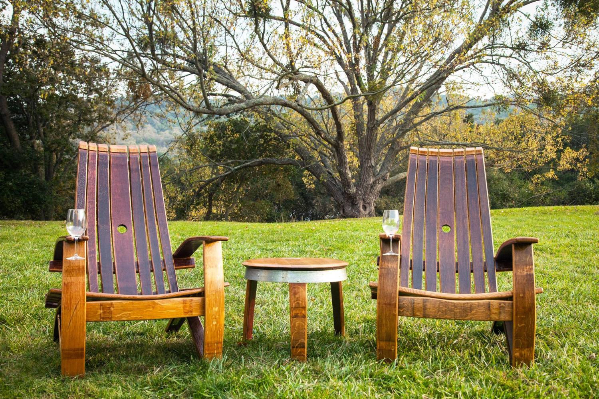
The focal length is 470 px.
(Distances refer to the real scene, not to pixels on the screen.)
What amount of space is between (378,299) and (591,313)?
191 cm

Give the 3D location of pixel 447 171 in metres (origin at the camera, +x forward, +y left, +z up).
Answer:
(3.36, -1.05, 0.20)

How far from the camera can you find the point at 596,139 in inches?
523

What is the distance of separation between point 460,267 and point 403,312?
2.52 feet

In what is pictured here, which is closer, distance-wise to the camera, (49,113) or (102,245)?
(102,245)

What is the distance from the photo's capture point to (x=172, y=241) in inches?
302

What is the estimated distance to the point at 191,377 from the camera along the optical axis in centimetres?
239

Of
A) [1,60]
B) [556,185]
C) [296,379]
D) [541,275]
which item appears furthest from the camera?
[556,185]

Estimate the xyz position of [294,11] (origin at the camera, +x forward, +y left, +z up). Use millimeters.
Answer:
(11258, 109, 4460)

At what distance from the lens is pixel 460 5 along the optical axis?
11.2m

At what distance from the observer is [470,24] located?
37.4 feet

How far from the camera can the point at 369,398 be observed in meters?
2.12

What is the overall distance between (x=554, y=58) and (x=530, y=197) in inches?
439

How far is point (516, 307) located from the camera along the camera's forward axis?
8.14 feet

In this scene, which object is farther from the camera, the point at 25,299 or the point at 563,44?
the point at 563,44

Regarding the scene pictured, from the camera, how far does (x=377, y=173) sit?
15.7 meters

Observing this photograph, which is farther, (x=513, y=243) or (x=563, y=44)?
(x=563, y=44)

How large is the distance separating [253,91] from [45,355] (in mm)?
11447

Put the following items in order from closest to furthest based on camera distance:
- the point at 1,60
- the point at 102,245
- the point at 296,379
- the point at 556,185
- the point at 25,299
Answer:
the point at 296,379
the point at 102,245
the point at 25,299
the point at 1,60
the point at 556,185

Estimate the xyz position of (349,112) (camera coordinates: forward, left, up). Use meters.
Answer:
(16.78, -1.76, 3.08)

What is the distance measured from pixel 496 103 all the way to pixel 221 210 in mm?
13209

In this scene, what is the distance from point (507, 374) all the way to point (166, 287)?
11.2 feet

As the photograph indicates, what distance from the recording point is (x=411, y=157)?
342cm
